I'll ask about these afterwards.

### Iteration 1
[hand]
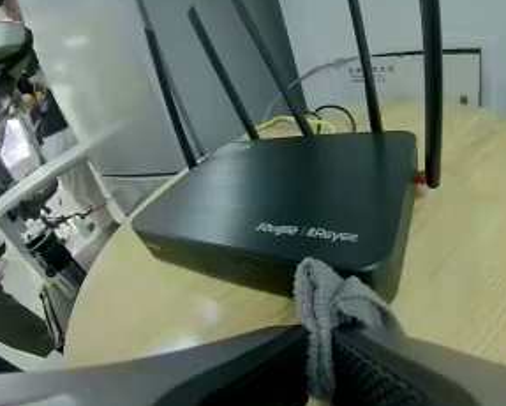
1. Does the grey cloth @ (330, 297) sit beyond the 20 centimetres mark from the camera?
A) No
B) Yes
A) No

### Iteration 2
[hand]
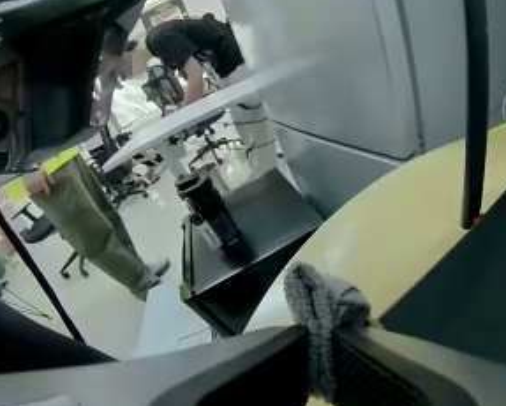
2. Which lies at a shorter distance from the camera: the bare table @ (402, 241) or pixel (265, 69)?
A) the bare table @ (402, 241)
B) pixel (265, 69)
A) the bare table @ (402, 241)
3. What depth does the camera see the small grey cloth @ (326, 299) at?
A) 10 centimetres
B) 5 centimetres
A) 10 centimetres
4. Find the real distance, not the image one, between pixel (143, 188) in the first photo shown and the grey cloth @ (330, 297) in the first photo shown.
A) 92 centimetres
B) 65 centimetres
B) 65 centimetres
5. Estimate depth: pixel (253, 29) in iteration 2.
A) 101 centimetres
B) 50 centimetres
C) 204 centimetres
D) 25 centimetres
B) 50 centimetres
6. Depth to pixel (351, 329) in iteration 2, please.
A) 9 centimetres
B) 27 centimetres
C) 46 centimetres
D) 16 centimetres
A) 9 centimetres
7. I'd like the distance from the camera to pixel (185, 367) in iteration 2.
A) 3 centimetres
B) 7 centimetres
B) 7 centimetres
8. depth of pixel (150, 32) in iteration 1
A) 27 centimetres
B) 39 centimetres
A) 27 centimetres
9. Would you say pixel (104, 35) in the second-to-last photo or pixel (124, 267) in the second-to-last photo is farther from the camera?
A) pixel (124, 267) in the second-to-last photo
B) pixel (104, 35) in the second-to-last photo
B) pixel (104, 35) in the second-to-last photo
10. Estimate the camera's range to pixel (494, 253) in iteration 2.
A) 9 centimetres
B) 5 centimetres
A) 9 centimetres
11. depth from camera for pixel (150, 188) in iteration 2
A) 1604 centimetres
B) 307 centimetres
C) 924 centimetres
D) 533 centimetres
B) 307 centimetres
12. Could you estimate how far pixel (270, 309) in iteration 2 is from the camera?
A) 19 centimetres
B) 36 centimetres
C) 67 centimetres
A) 19 centimetres
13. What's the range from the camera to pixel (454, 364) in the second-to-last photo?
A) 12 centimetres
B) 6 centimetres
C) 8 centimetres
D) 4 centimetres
B) 6 centimetres
